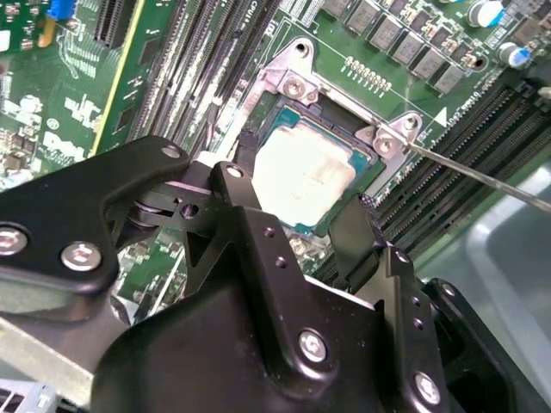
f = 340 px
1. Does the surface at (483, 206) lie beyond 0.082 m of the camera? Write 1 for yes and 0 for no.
1
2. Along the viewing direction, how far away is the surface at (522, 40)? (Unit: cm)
12.5
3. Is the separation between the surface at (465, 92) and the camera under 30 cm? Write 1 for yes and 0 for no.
1
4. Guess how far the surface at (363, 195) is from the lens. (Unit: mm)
145
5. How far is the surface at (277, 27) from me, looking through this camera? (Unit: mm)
129
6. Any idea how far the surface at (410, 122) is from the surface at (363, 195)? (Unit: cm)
3.8
